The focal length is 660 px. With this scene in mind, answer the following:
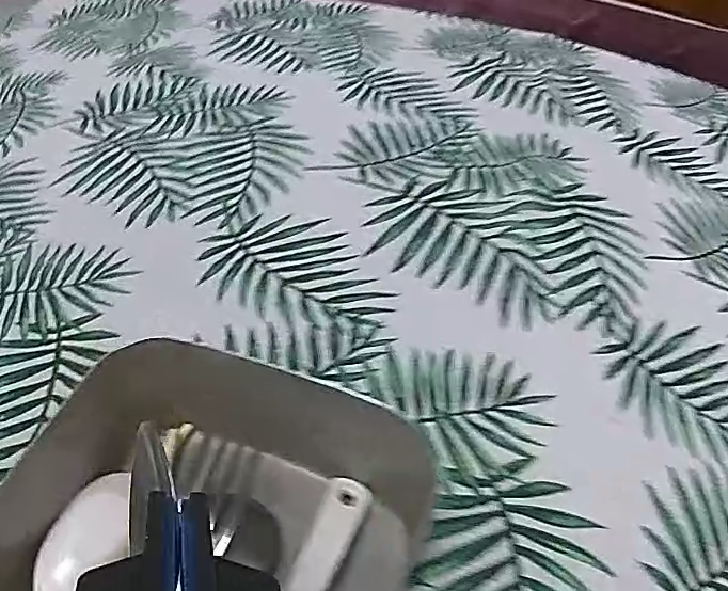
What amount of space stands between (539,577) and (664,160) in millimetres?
323

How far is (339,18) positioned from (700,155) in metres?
0.34

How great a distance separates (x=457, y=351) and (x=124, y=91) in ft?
1.13

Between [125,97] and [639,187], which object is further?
[125,97]

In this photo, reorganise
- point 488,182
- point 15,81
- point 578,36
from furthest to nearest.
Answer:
1. point 578,36
2. point 15,81
3. point 488,182

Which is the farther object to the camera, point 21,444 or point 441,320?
point 441,320

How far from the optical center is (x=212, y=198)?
14.76 inches

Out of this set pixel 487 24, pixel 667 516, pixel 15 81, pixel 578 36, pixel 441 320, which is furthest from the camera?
pixel 578 36

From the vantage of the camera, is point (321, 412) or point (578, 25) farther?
point (578, 25)

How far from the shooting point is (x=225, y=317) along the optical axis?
1.001ft

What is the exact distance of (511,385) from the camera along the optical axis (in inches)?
11.15

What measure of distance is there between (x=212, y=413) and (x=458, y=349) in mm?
117

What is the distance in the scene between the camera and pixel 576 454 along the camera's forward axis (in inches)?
10.18

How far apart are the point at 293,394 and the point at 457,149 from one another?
254 millimetres

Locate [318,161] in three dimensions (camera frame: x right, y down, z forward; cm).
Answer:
(-2.6, -8.3, 40.4)

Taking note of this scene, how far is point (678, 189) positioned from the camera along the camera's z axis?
40.5cm

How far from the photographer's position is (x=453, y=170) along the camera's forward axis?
40.2 cm

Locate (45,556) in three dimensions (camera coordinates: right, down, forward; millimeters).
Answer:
(-103, 88, 189)

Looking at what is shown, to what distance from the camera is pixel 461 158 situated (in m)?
0.41

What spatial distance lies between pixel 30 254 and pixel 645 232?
1.178 ft

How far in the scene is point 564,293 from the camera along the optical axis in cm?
32.7

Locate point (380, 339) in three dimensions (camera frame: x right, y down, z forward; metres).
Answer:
(0.008, 0.020, 0.300)

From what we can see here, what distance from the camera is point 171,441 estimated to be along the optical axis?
0.800 ft
